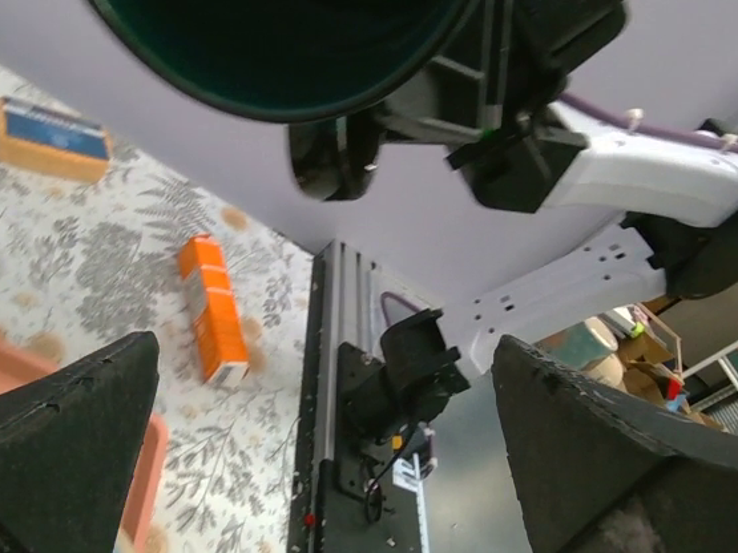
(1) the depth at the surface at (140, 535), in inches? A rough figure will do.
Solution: about 15 inches
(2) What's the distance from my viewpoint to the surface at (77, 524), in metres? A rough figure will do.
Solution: about 0.10 metres
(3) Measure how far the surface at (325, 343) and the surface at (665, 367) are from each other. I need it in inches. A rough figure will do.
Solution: about 138 inches
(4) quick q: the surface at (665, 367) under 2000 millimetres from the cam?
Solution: no
